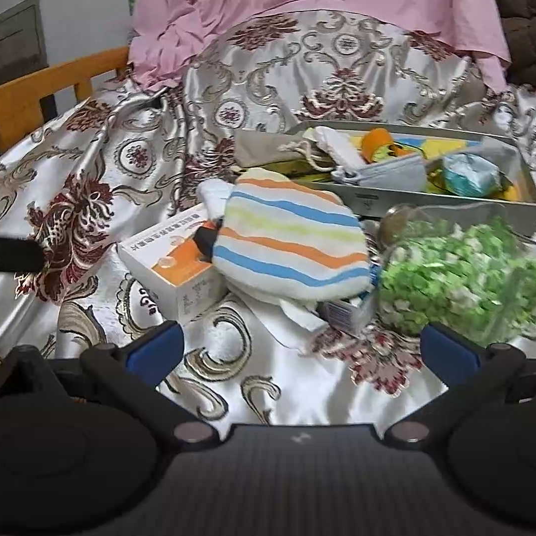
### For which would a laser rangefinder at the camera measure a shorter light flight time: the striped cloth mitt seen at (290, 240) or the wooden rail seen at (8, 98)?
the striped cloth mitt

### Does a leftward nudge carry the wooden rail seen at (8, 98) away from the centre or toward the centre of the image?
away from the centre

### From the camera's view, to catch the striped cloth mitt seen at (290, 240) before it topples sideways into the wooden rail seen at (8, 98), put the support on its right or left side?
left

